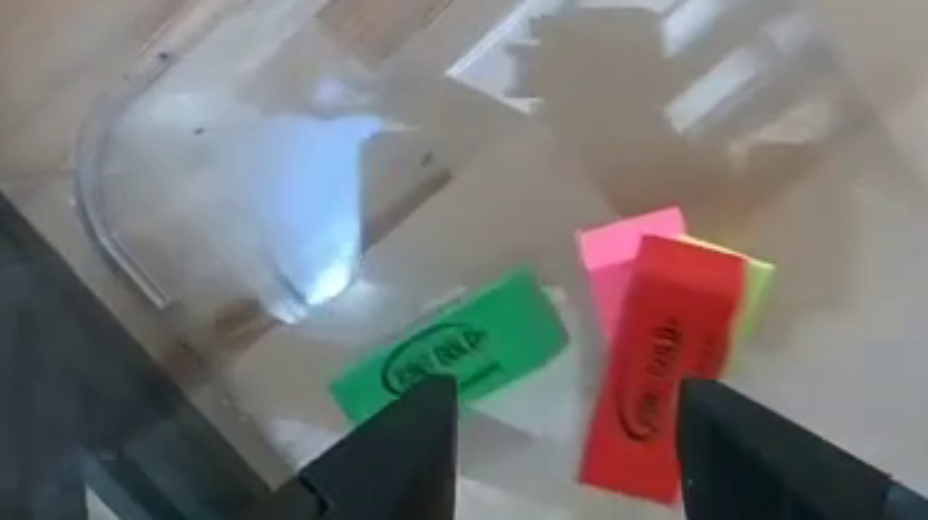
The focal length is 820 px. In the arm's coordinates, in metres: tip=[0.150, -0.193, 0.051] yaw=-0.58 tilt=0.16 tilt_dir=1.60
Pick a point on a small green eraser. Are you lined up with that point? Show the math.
Small green eraser: at (496, 332)
Where the gripper would land: (583, 295)
Offset right in the picture ≈ -0.018 m
Offset up in the picture ≈ -0.007 m
Picture right, in the arm's axes = (cos(yaw), sin(yaw)) = (cos(-0.58), sin(-0.58)) = (0.836, -0.548)
Picture up, in the arm's axes = (-sin(yaw), cos(yaw)) = (0.548, 0.836)
Move = offset right · picture right + offset up · picture up = -0.018 · (0.836, -0.548) + (-0.007) · (0.548, 0.836) = (-0.019, 0.004) m
Goal = tip + move = (0.150, -0.193) + (-0.019, 0.004) = (0.131, -0.189) m
Distance to move = √((-0.019)² + 0.004²) = 0.019 m
Lined up (within 0.02 m)? 0.019 < 0.02, so yes
